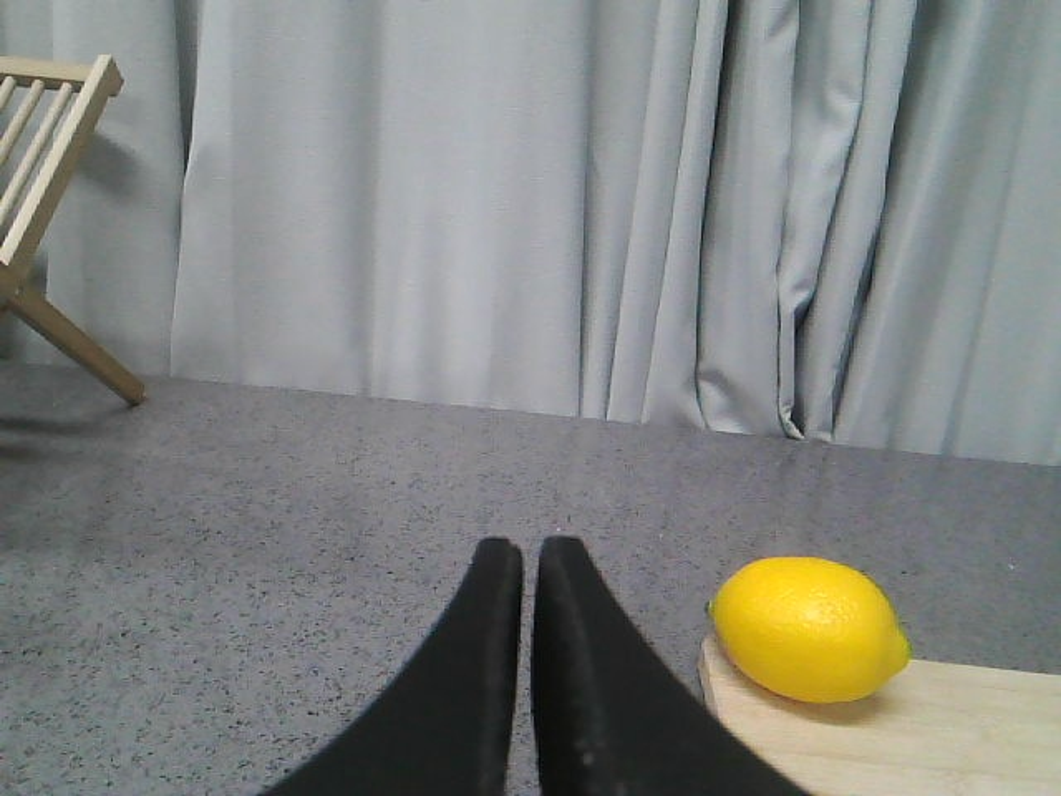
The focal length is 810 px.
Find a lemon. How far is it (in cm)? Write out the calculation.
Location: (804, 626)
Opposite edges: (750, 678), (868, 579)
Span in pixels = sqrt((868 - 750)**2 + (678 - 579)**2) = 154 px
True span ~ 7.3 cm
Distance = focal length * true span / span in pixels = 810 * 7.3 / 154 = 38.4 cm
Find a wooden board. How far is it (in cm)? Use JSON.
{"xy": [949, 730], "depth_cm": 39.3}
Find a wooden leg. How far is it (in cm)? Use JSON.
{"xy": [27, 302], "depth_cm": 53.1}
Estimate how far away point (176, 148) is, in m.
0.69
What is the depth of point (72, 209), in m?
0.70
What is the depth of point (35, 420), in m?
0.65
